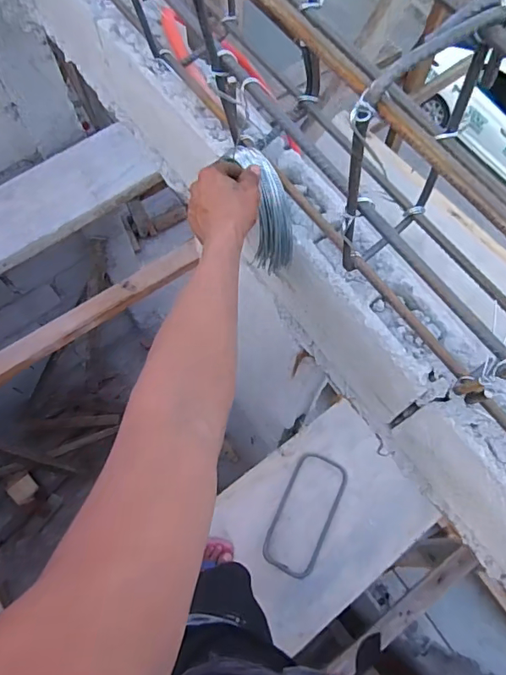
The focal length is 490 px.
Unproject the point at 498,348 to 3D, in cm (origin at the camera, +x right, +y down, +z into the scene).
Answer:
(20.2, 0.9, 40.1)

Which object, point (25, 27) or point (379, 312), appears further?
point (25, 27)

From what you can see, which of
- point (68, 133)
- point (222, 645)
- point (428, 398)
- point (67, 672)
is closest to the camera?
point (67, 672)

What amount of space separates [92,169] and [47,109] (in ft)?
0.77

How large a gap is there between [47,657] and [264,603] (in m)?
1.19

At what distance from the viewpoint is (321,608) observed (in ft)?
3.97

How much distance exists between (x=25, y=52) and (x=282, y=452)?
1.41m

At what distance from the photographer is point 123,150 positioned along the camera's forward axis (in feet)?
5.62

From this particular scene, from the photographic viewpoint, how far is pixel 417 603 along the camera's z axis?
1255 millimetres

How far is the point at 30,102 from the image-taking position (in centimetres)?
163.3

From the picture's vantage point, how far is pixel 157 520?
232 millimetres

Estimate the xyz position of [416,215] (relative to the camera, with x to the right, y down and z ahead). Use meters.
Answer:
(0.198, -0.148, 0.590)

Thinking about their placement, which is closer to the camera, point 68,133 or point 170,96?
point 170,96

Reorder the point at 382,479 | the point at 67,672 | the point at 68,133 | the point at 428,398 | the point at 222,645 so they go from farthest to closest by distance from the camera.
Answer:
the point at 68,133 → the point at 382,479 → the point at 428,398 → the point at 222,645 → the point at 67,672

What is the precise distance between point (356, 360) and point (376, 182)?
25.3 centimetres

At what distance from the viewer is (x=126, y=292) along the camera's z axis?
1.52 meters

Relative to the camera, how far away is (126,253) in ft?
8.70

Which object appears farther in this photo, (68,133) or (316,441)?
(68,133)

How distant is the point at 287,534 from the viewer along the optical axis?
50.84 inches

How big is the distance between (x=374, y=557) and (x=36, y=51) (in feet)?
5.75

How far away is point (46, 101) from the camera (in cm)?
164.4

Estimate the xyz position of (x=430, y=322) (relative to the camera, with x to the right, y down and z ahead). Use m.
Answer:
(0.222, -0.019, 0.612)

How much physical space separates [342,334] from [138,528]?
529 millimetres
